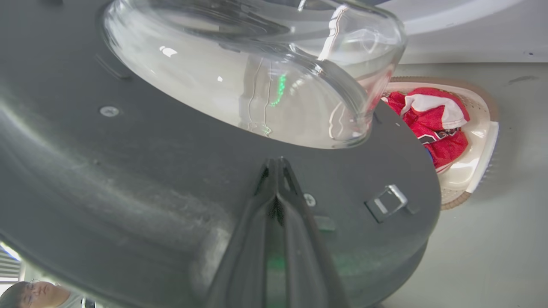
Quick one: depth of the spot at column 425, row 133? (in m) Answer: 0.436 m.
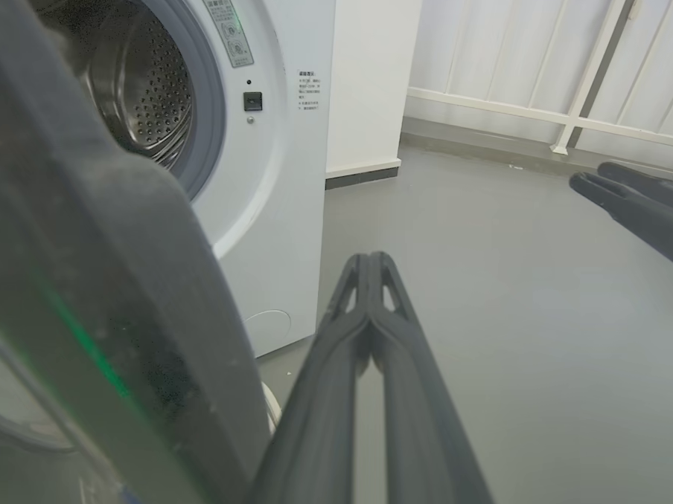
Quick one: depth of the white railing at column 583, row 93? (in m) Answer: 1.509 m.
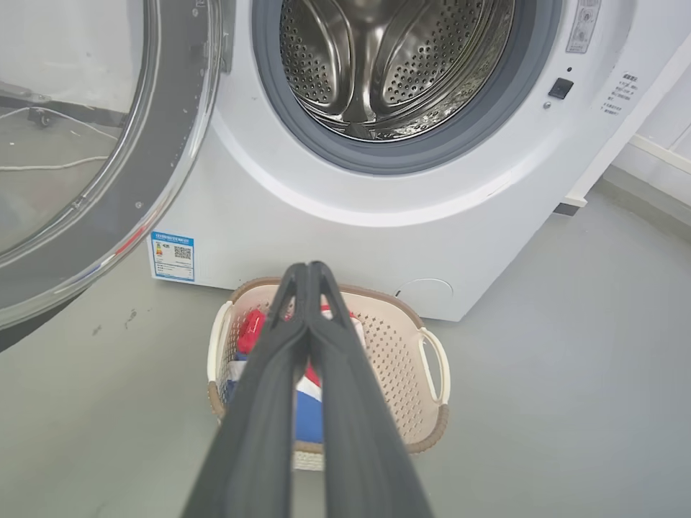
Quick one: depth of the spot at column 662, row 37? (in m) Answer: 0.386 m.
